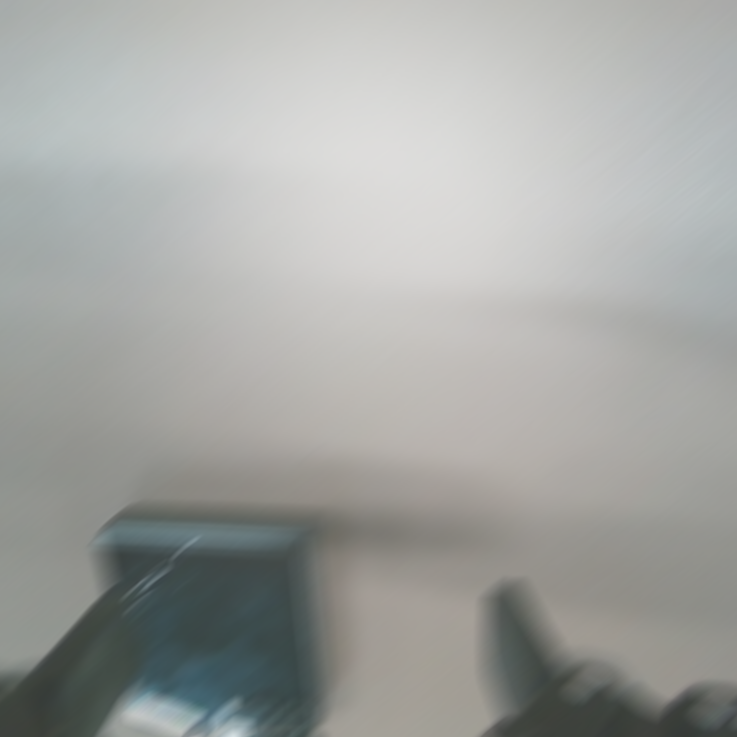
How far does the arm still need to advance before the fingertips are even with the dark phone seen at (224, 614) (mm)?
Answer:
The dark phone seen at (224, 614): 38 mm.
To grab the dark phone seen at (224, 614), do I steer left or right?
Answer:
Left.
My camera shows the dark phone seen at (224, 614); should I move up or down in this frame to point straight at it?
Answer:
The gripper should go down.
